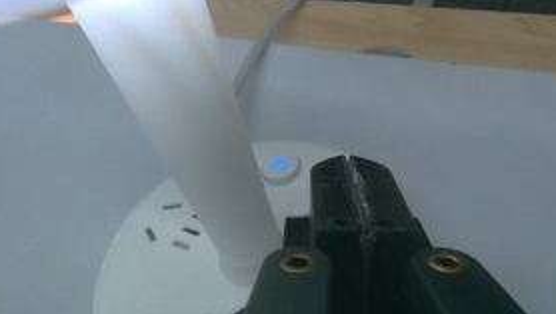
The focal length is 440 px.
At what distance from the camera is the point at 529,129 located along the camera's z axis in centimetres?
20.8

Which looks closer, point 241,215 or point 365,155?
point 241,215

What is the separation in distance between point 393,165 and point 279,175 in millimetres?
66

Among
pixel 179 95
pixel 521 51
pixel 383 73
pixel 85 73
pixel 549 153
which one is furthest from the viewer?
pixel 85 73

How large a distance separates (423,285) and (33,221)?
0.704ft

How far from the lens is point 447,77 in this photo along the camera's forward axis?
0.25 metres

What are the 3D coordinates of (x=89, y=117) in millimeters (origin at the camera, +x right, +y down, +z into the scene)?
(-116, -25, 276)

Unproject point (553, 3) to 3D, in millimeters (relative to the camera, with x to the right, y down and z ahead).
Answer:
(940, -527, 1439)

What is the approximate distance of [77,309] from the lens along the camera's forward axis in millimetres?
183

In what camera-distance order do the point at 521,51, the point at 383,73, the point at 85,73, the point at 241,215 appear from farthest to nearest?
1. the point at 85,73
2. the point at 521,51
3. the point at 383,73
4. the point at 241,215

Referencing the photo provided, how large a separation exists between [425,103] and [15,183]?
229 millimetres

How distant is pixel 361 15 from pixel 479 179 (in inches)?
7.85

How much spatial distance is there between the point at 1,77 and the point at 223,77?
306 millimetres

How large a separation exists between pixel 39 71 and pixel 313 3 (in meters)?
0.22

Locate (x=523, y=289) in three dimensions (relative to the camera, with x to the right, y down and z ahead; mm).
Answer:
(92, 49, 155)

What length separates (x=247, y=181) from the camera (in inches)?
4.51

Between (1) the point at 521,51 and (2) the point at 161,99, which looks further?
(1) the point at 521,51

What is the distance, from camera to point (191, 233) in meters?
0.16

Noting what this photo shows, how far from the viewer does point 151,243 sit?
6.37 inches

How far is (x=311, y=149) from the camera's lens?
183mm

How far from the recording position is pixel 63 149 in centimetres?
25.9

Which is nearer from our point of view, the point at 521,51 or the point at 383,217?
the point at 383,217

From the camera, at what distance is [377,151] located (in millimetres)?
215
